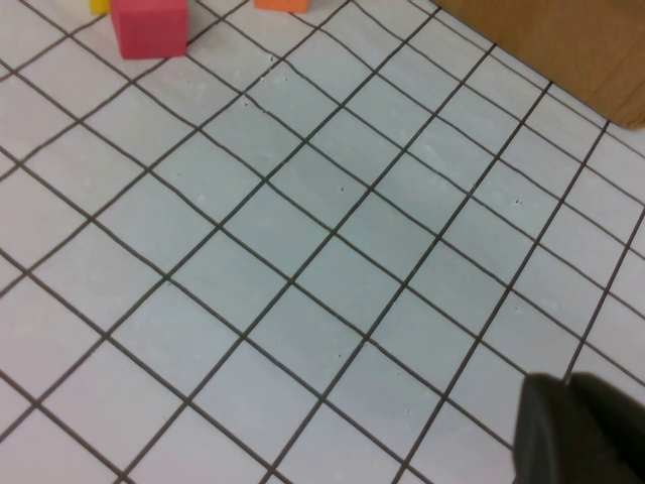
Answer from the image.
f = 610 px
Prompt: Which is further into the scene, the spot at (546,84) or the spot at (187,259)?
Response: The spot at (546,84)

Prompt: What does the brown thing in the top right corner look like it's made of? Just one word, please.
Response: Cardboard

Prompt: Estimate, in the real 3D scene, the distance from the spot at (546,84) to the red cube at (149,25). A rough figure will do.
Response: 263 millimeters

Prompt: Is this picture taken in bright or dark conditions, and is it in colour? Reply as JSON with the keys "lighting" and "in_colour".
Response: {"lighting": "bright", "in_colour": true}

Prompt: Find how much deeper the red cube at (149,25) is than the spot at (286,446) in this image. A rough figure will do.
Response: 61 millimeters

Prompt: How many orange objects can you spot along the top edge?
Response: Just one

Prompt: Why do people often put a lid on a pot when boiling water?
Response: The lid keeps heat in, so the water boils sooner.

